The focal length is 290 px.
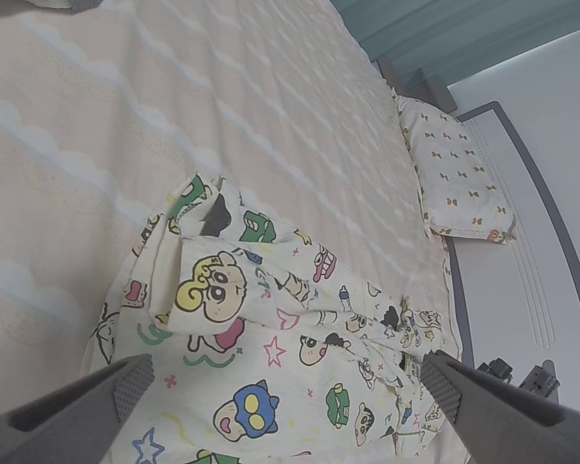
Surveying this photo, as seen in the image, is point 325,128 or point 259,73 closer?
point 259,73

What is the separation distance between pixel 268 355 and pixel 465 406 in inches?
6.43

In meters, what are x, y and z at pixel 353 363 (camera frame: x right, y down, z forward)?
(0.069, 0.145, 0.298)

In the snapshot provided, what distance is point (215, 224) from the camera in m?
0.204

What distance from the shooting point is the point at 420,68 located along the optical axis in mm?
1450

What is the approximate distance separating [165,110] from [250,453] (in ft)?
0.875

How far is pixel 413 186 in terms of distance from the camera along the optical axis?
858mm

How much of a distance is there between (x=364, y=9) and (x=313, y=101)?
118.9 cm

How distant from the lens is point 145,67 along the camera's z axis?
206 mm

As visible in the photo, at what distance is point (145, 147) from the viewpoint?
19.5 cm

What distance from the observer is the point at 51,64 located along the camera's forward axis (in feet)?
0.477

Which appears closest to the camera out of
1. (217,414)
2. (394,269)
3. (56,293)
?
(56,293)

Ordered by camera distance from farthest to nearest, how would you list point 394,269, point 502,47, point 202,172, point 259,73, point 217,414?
point 502,47 → point 394,269 → point 259,73 → point 202,172 → point 217,414

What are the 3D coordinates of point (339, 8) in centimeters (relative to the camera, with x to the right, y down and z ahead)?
(24.9, -110.5, 117.8)

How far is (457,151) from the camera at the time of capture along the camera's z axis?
104.4 centimetres

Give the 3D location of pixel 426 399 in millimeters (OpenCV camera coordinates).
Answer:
(211, 261, 387)

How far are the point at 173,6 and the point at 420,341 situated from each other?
59.1 cm

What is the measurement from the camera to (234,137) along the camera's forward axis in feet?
0.899

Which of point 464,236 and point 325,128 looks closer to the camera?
point 325,128

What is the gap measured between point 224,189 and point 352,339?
0.618ft

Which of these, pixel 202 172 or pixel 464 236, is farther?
pixel 464 236

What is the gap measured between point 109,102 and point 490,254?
1185mm

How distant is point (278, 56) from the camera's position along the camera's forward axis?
41.3 centimetres
